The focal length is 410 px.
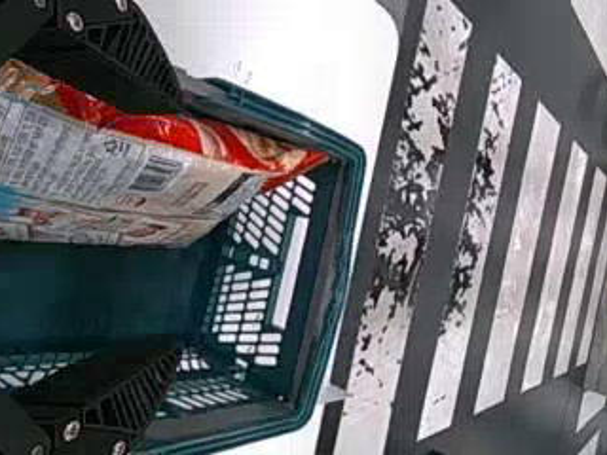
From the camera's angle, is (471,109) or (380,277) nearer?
(380,277)

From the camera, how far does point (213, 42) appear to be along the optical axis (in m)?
0.38

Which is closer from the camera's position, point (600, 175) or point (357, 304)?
point (357, 304)

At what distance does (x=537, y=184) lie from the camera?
2.95 metres

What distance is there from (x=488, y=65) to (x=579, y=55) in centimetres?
163.0

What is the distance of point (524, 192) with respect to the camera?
2791mm

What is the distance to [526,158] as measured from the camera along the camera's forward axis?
2738 mm

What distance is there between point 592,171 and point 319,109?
4.49m

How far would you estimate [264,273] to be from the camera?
345mm

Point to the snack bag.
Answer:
(133, 181)

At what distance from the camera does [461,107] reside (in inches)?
82.23

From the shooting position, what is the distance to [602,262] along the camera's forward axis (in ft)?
15.50

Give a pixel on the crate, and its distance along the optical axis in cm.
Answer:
[342,254], 28.7 cm

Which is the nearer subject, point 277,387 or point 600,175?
point 277,387

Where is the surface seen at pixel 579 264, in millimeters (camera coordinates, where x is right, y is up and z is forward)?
(2867, -387, 4038)

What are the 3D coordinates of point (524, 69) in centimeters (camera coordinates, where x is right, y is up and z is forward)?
(141.6, 101.8, 251.3)

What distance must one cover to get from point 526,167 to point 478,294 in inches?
38.52

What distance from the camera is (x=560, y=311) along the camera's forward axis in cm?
382.9

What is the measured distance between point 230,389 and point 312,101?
0.32 metres
